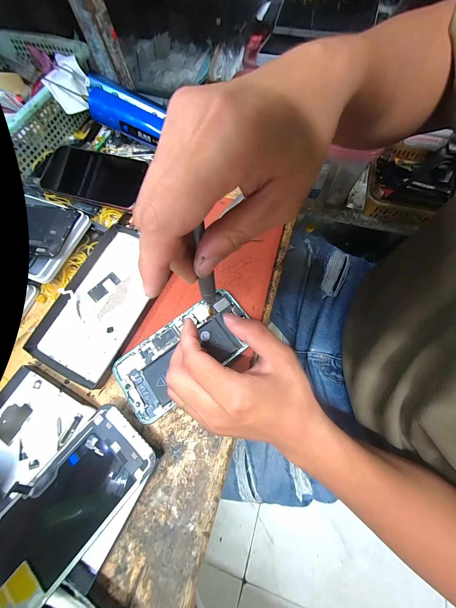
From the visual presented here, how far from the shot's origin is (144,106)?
1.033ft

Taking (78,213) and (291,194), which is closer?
(291,194)

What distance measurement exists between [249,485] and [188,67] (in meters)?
0.974

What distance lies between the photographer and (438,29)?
0.571ft

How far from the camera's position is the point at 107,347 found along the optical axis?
0.241 metres

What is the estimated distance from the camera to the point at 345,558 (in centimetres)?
64.1

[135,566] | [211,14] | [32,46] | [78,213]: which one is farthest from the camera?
[211,14]

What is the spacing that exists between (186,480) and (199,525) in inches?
1.39

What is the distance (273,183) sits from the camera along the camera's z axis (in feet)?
0.370

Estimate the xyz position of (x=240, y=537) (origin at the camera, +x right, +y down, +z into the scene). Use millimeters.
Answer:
(42, 787, 734)

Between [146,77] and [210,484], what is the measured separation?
2.763ft

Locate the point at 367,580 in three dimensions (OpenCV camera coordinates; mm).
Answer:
(403, 796, 628)

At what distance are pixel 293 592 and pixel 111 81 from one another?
4.282 ft

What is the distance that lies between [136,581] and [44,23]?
1021 mm

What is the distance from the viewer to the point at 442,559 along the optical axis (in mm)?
181

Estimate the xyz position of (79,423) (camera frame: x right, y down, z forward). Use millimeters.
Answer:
(-148, 119, 217)

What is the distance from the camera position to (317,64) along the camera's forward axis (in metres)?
0.106

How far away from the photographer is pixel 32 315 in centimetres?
26.3

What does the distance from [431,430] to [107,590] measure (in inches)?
12.54

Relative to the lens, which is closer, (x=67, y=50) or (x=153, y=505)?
(x=153, y=505)

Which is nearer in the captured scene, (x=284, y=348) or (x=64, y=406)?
(x=284, y=348)

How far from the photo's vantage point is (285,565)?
689mm

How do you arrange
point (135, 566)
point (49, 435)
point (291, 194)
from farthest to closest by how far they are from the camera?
point (49, 435)
point (135, 566)
point (291, 194)
